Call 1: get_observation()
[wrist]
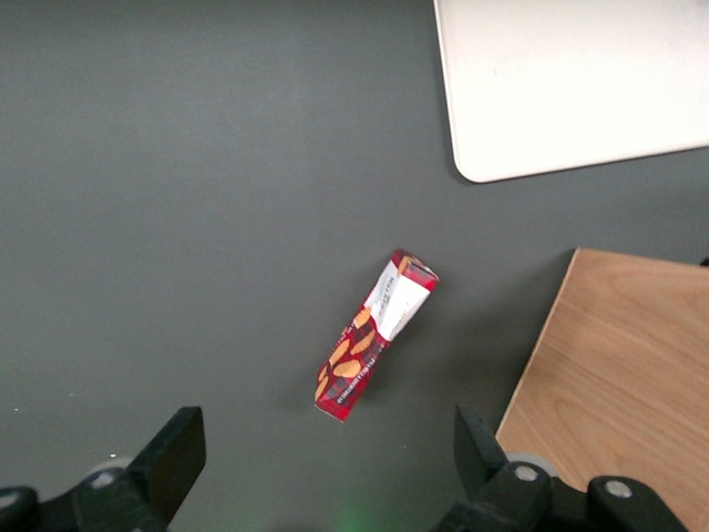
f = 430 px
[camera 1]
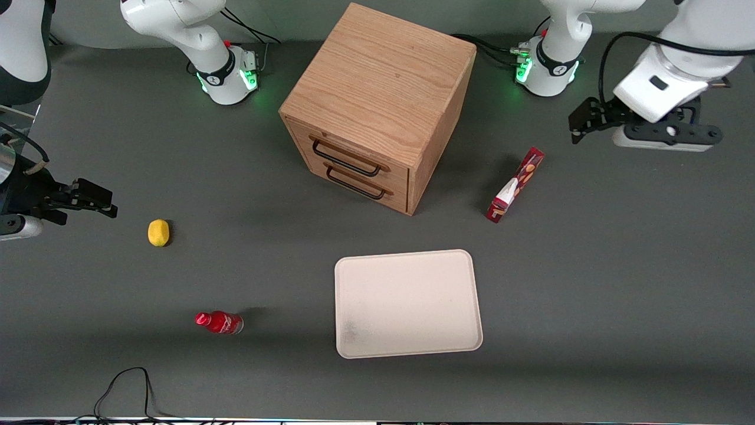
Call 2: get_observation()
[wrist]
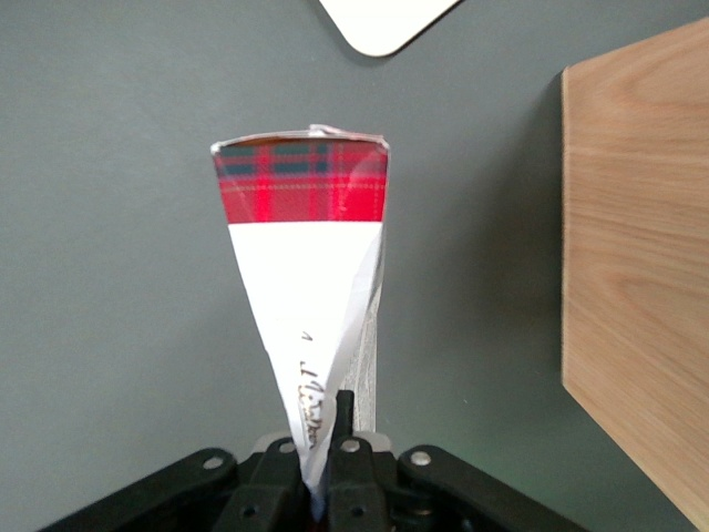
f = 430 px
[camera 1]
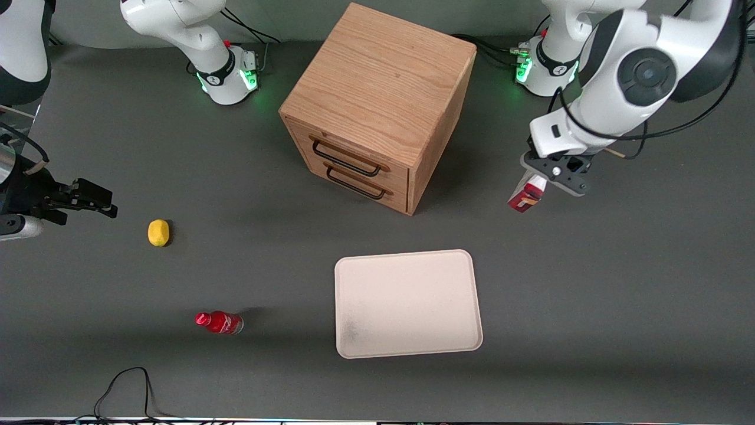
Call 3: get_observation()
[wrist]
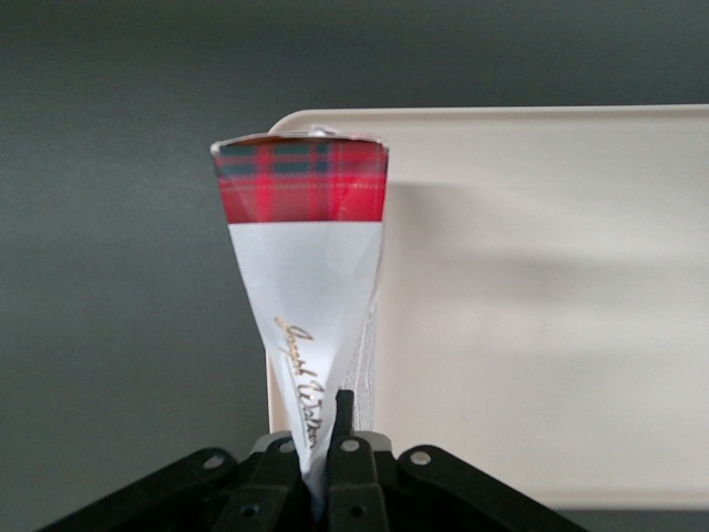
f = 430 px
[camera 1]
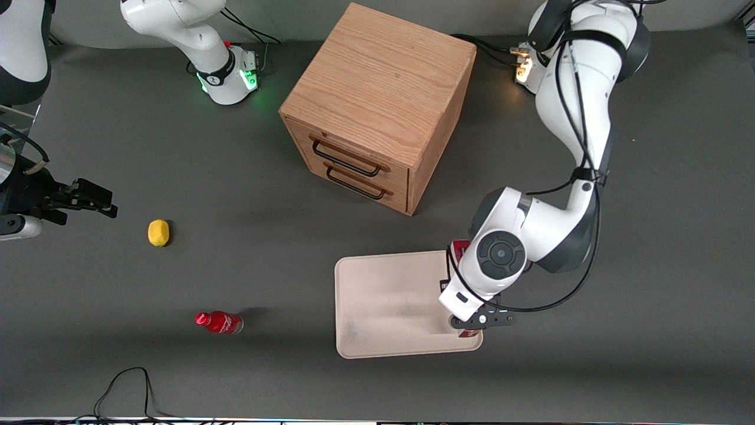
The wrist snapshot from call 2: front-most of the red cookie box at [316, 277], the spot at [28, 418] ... red cookie box at [316, 277]
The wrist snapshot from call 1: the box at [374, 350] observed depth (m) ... 0.494
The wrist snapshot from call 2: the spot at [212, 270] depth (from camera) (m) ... 0.454
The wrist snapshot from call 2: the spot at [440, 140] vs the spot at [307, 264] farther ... spot at [440, 140]
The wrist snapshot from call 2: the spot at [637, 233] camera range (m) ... 0.338
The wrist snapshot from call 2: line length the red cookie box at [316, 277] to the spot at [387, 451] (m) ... 0.054
